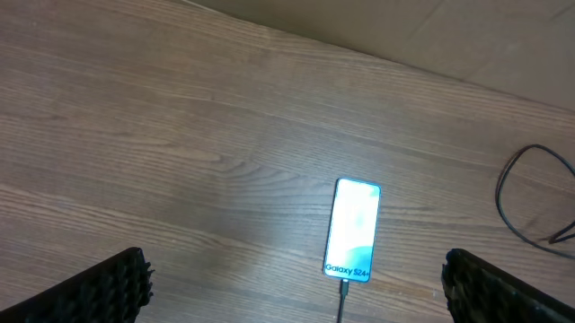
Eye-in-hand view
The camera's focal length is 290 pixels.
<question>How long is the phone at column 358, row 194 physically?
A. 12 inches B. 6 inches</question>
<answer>B.</answer>
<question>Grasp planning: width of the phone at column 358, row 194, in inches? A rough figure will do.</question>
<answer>3 inches.</answer>
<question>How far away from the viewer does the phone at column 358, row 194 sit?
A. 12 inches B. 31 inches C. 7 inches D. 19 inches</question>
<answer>D.</answer>
